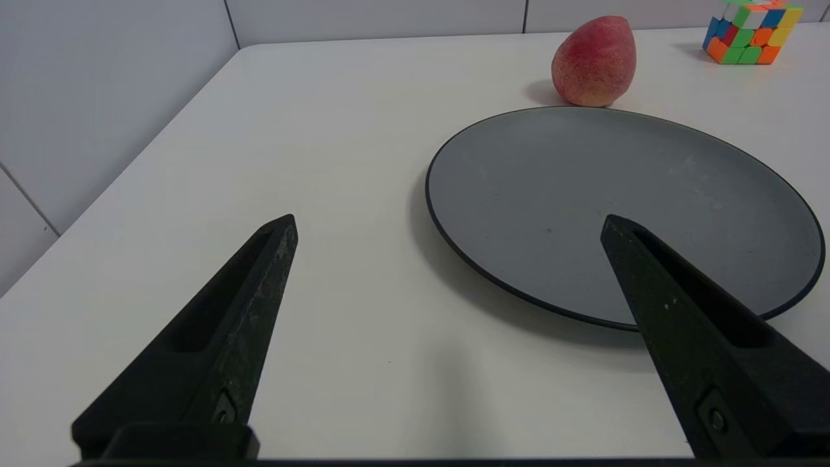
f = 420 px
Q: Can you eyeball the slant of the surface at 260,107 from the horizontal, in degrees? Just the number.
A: 0
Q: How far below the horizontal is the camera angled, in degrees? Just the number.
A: 42
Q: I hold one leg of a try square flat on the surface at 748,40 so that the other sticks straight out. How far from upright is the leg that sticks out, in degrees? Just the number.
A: 88
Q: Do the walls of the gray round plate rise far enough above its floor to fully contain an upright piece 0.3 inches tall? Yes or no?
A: Yes
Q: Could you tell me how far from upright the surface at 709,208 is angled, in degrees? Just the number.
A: 80
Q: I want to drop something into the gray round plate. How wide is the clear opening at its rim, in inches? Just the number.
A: 8.1
